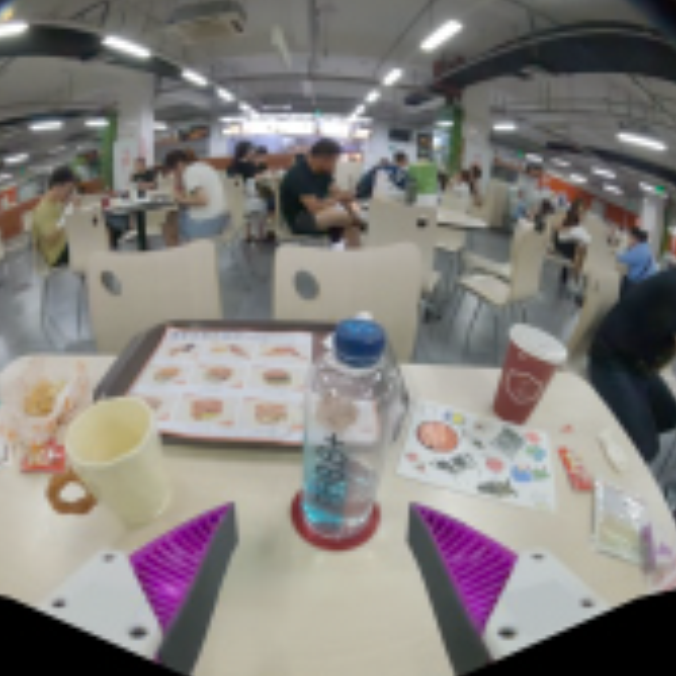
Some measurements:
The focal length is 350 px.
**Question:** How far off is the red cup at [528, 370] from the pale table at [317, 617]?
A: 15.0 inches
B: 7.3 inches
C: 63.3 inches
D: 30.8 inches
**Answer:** A

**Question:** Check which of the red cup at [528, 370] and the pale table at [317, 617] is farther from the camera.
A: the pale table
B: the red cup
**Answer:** B

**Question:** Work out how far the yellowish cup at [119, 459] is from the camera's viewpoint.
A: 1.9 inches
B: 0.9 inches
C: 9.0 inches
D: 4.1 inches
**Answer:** C

